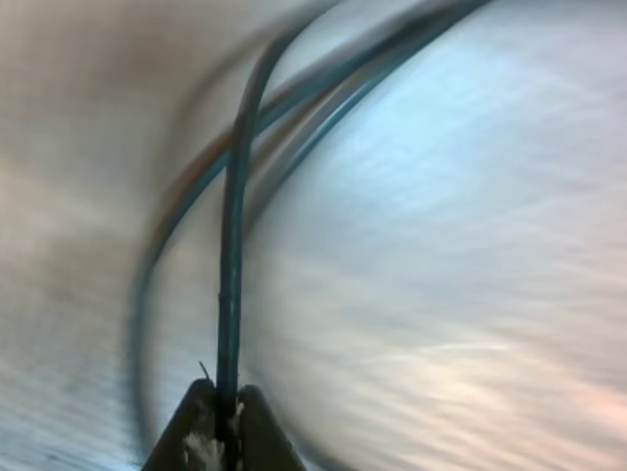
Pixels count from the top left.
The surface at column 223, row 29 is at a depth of 13 cm.
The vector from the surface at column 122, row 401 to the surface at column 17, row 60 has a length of 9 cm.
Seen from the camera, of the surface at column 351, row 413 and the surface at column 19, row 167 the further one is the surface at column 351, row 413.
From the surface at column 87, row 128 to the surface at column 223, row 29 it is 4 cm.
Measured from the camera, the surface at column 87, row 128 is 13 cm away.
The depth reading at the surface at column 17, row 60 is 12 cm.
